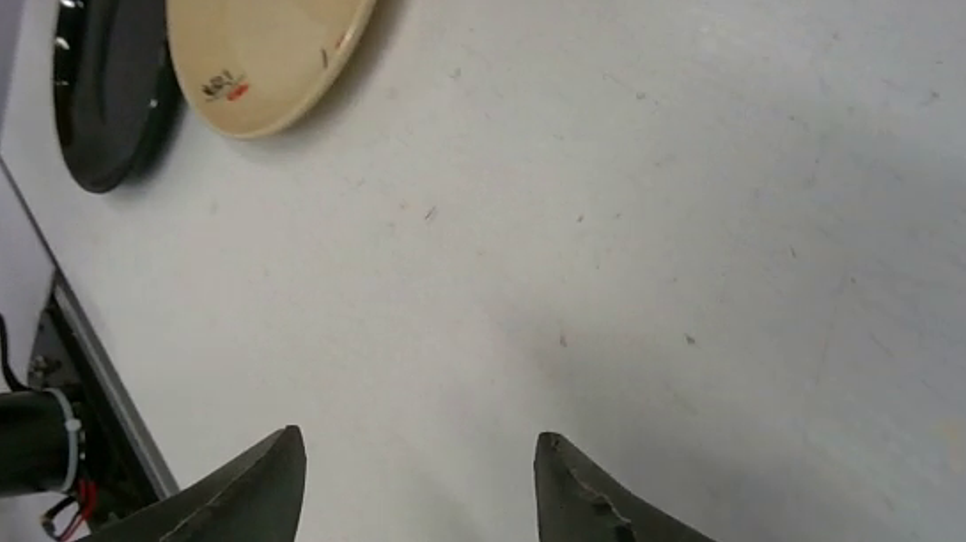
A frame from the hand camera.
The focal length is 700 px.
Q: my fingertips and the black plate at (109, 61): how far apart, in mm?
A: 357 millimeters
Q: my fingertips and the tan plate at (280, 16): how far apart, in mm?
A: 218 millimeters
